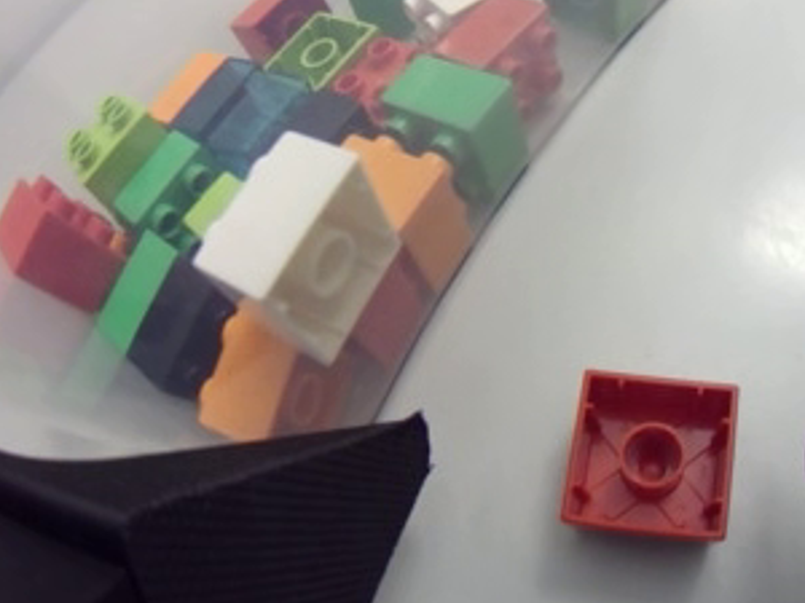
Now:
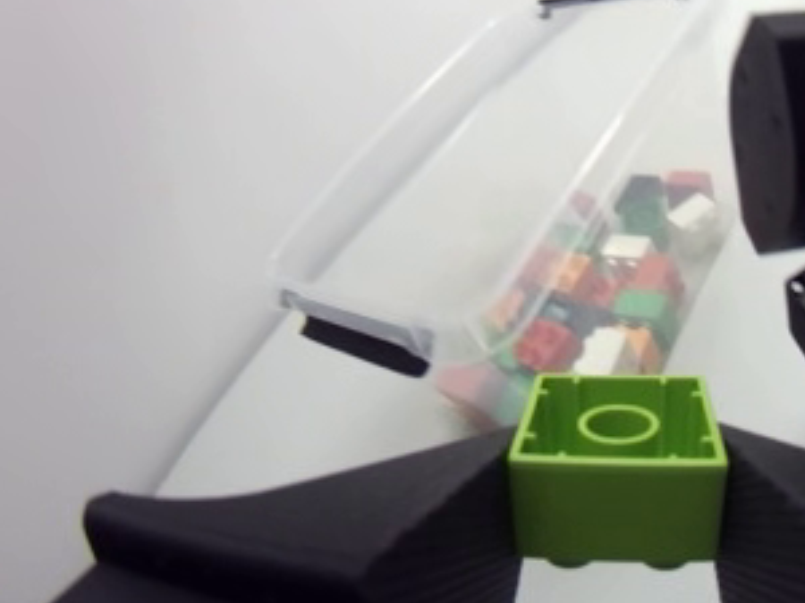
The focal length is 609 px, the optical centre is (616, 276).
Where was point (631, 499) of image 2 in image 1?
moved
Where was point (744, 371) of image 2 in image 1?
[658, 306]
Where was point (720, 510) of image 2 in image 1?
on the gripper
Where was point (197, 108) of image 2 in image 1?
out of view
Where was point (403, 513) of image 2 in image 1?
on the gripper
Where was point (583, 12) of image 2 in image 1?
out of view
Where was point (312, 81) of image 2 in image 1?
out of view
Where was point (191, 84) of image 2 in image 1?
out of view
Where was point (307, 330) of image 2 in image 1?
out of view
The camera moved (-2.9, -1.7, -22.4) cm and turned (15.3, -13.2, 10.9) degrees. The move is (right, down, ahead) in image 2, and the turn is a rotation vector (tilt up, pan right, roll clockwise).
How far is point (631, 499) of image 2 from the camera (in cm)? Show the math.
Same point in image 1: it moved, so can't triangulate
Depth by eye ≈ 8.8 cm
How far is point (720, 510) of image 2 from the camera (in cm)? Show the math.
Same point in image 1: it moves with the camera, so can't triangulate
Depth by eye ≈ 8.6 cm
